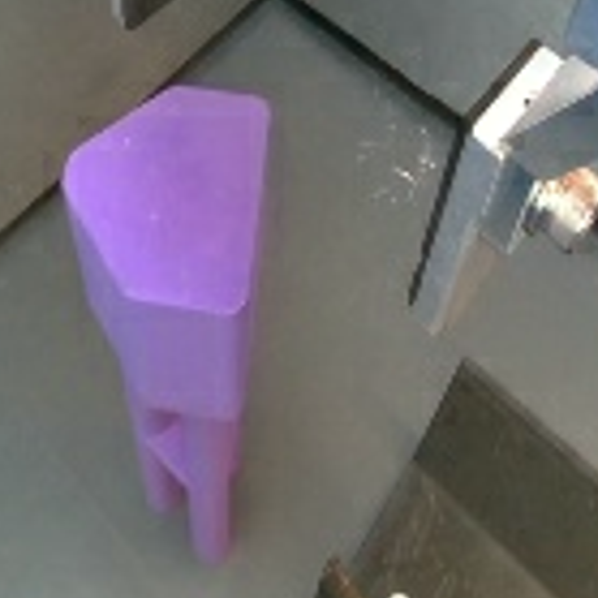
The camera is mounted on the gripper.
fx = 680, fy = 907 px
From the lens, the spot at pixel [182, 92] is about 7.0 in away.
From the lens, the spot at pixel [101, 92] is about 14.1 in away.
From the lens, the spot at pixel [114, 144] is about 6.6 in away.
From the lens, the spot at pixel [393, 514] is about 11.2 in away.
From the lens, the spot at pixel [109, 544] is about 10.8 in away.
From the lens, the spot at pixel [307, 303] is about 13.1 in away.
